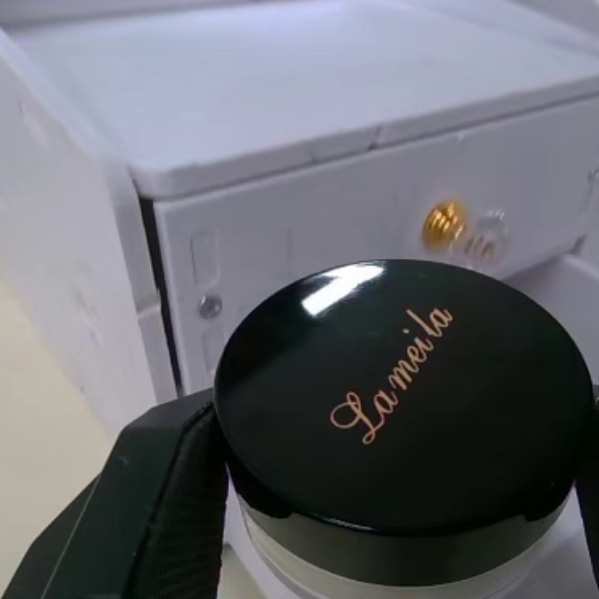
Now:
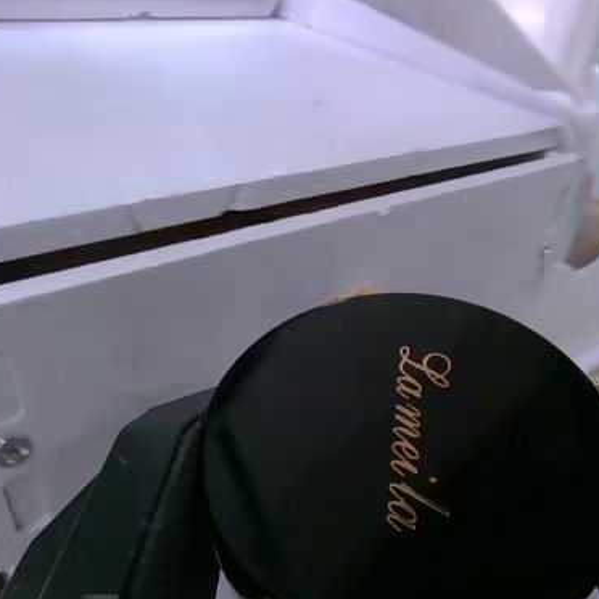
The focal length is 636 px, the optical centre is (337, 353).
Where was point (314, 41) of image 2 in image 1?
[398, 9]
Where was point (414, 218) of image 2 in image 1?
[509, 148]
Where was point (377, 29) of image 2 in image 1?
out of view
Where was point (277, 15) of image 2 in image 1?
out of view
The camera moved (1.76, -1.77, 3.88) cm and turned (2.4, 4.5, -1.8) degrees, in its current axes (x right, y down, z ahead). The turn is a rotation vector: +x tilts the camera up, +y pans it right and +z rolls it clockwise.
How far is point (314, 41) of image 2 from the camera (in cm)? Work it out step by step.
Same point in image 1: (398, 9)
Lens distortion: small
Corrected for the turn = (398, 9) rotated by (-2.4, -4.5, 1.8) degrees = (357, 46)
Shift in x = 357 - 314 = 43 px
Pixels from centre = 357 - 337 = 20 px
Depth = (focal length × move right - pixels from centre × move ahead) / shift = (636 × 1.76 - 20 × 3.88) / 43 = (1119.36 - 77.6) / 43 = 1041.76 / 43 = 24.2 cm
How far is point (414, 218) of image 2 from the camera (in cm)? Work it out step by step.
Same point in image 1: (509, 148)
Lens distortion: small
Corrected for the turn = (509, 148) rotated by (-2.4, -4.5, 1.8) degrees = (460, 185)
Shift in x = 460 - 414 = 46 px
Pixels from centre = 460 - 337 = 123 px
Depth = (focal length × move right - pixels from centre × move ahead) / shift = (636 × 1.76 - 123 × 3.88) / 46 = (1119.36 - 477.24) / 46 = 642.12 / 46 = 14.0 cm
